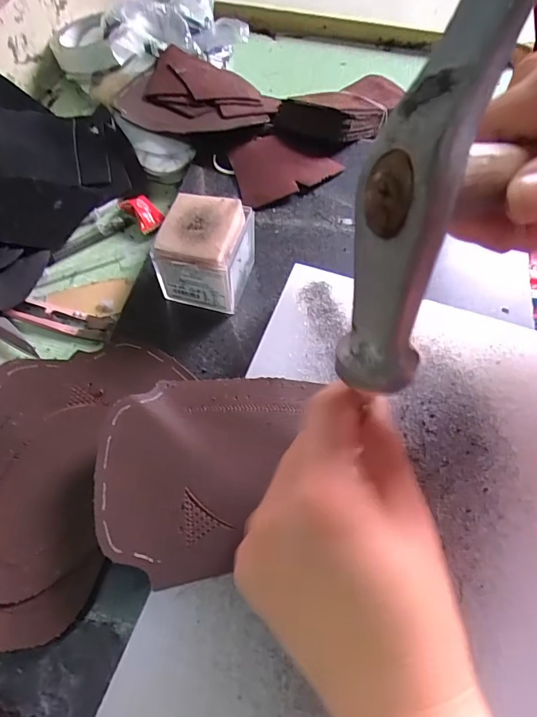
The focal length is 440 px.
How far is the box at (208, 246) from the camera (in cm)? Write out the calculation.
Endpoints: (203, 195), (203, 308)
Real size ≈ 8.0 cm
Apparent size = 308 − 195 = 113 px
Depth = focal length × real size ÷ apparent size = 440 × 8.0 ÷ 113 = 31.2 cm
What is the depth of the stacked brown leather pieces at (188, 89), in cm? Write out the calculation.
Endpoints: (116, 107), (278, 100)
Real size ≈ 16.2 cm
Apparent size = √((278 − 116)² + (107 − 100)²) = 162 px
Depth = focal length × real size ÷ apparent size = 440 × 16.2 ÷ 162 = 44.0 cm
